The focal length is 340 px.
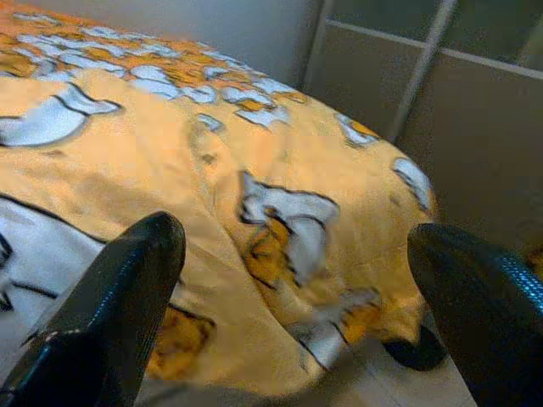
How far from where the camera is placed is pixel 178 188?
399 millimetres

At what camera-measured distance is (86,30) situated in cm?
107.8

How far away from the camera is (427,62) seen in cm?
125.4

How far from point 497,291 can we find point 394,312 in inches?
28.66

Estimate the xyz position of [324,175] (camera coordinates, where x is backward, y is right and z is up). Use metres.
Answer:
(-0.571, 0.090, 0.044)

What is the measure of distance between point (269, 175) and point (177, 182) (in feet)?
0.497

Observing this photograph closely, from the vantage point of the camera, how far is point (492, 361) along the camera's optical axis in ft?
0.228

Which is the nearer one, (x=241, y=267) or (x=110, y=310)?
(x=110, y=310)

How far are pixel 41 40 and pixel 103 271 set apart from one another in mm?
1064

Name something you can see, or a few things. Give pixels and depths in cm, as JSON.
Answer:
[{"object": "blanket", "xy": [170, 170], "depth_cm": 40.4}]

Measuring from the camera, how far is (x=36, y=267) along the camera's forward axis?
32.3 cm

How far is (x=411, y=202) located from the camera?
654mm

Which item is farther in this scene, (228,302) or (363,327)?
(363,327)

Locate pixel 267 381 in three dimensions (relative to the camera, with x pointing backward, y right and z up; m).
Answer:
(-0.487, -0.003, -0.254)

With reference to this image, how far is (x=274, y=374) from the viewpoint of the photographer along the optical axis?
0.488m

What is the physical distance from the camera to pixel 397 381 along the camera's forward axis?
922 mm

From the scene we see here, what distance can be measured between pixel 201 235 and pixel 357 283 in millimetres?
351

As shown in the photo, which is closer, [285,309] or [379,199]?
[285,309]
